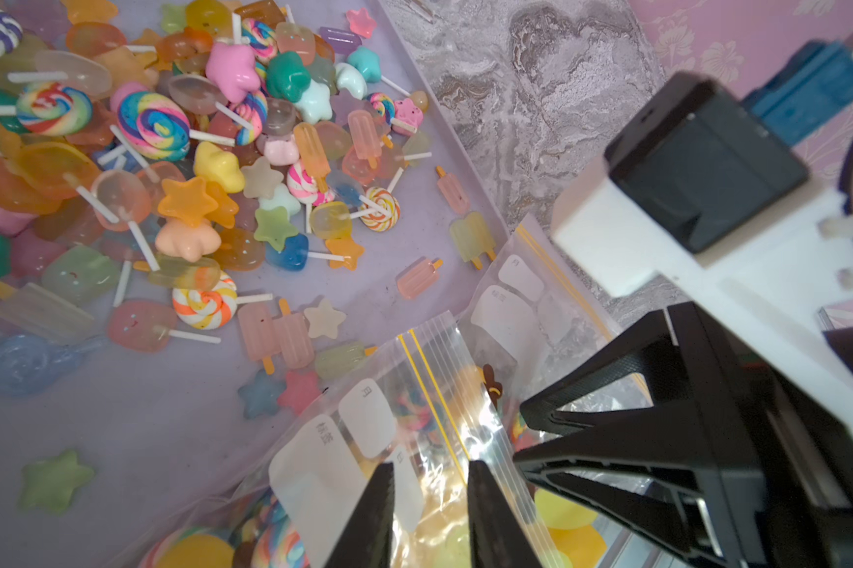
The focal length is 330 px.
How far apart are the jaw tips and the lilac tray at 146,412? 14cm from the fingertips.
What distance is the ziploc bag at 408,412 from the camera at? 15cm or so.
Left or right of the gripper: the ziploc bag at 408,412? Pretty sure it's left.
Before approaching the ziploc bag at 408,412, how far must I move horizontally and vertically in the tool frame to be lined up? It's 1cm left and 2cm down in the gripper's frame.
